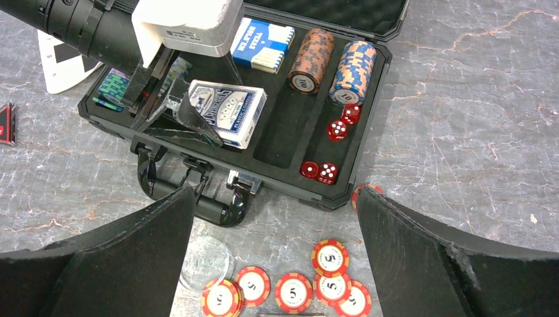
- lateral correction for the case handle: left
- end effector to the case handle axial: 2.7 inches
